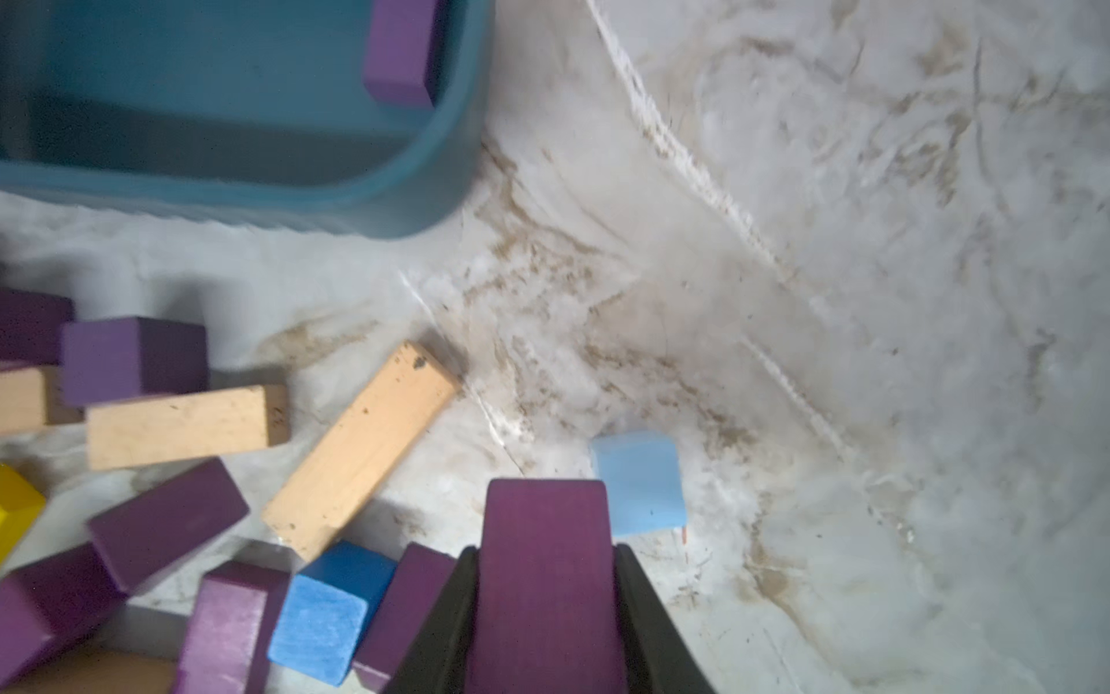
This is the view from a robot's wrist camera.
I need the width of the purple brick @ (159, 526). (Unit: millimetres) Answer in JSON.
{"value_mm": 29}
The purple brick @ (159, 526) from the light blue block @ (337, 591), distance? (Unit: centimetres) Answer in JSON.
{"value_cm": 8.0}
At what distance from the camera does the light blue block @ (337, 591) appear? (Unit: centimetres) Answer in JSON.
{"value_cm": 14.1}
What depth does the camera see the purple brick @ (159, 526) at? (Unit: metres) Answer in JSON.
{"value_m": 0.154}
